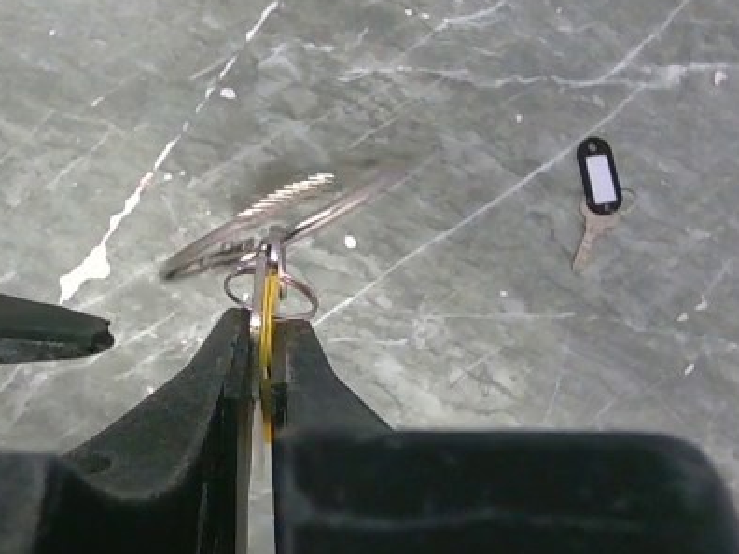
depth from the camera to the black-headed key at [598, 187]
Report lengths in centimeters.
Around 46.2 centimeters.

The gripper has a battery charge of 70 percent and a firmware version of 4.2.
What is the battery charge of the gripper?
70 percent.

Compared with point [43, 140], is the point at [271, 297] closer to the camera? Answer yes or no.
Yes.

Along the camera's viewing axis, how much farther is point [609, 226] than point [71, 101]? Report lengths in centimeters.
Around 6.9 centimeters.

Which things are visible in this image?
A black gripper, a yellow item on a metal ring with blurred metallic pieces, a key with a black tag, and a grey marbled surface are visible.

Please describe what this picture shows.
A black gripper holds a thin yellow item attached to a metal ring with blurred metallic pieces, above a grey marbled surface on which a key with a black tag lies to the right.

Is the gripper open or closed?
Closed on an item.

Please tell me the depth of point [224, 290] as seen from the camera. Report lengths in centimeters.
Around 41.2 centimeters.

